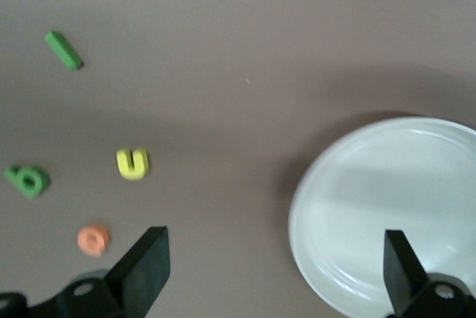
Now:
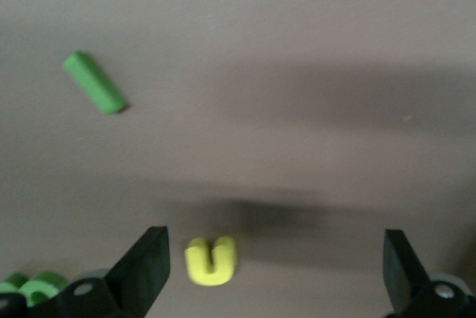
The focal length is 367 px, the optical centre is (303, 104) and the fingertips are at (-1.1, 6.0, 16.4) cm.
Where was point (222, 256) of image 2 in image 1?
[138, 160]
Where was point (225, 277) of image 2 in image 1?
[140, 176]
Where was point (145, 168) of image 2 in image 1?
[93, 103]
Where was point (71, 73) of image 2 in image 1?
[48, 43]
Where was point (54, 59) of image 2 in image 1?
[38, 33]
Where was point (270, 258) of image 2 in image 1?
[169, 165]
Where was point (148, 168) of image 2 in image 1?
[95, 103]
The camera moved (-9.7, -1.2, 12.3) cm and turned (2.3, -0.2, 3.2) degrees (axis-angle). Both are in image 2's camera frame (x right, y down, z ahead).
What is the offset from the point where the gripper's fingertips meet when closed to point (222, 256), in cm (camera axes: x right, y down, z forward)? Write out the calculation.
Match in image 1: (138, 160)
Lens distortion: small
Without the rotation = (138, 160) rotated by (-2.3, 0.2, -3.2) degrees = (142, 184)
Parallax in x = 142 − 222 = -80 px
Pixels from centre = 142 − 303 = -161 px
Depth = (focal length × move right − pixels from centre × move ahead) ÷ parallax = (367 × (-9.7) − (-161) × 12.3) ÷ (-80) = (-3559.9 − (-1980.3)) ÷ (-80) = -1579.6 ÷ (-80) = 19.7 cm
Right of the camera = (x − centre x) × depth ÷ focal length = (222 − 303) × 19.7 ÷ 367 = -4.3 cm
Down from the camera = (y − centre y) × depth ÷ focal length = (256 − 104) × 19.7 ÷ 367 = 8.2 cm
Offset = (right, down, depth) − fingertips = (-4.3, 8.2, 19.7) − (-1.1, 6.0, 16.4) = (-3.2, 2.2, 3.3) cm
Would the fingertips close on that exact spot? no
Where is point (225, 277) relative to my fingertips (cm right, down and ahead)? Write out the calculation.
Match in image 1: (140, 176)
Lens distortion: small
Without the rotation = (140, 176) rotated by (-2.3, 0.2, -3.2) degrees = (145, 200)
Parallax in x = 145 − 225 = -80 px
Pixels from centre = 145 − 303 = -158 px
Depth = (focal length × move right − pixels from centre × move ahead) ÷ parallax = (367 × (-9.7) − (-158) × 12.3) ÷ (-80) = (-3559.9 − (-1943.4)) ÷ (-80) = -1616.5 ÷ (-80) = 20.2 cm
Right of the camera = (x − centre x) × depth ÷ focal length = (225 − 303) × 20.2 ÷ 367 = -4.3 cm
Down from the camera = (y − centre y) × depth ÷ focal length = (277 − 104) × 20.2 ÷ 367 = 9.5 cm
Offset = (right, down, depth) − fingertips = (-4.3, 9.5, 20.2) − (-1.1, 6.0, 16.4) = (-3.2, 3.5, 3.8) cm
Would the fingertips close on that exact spot? no
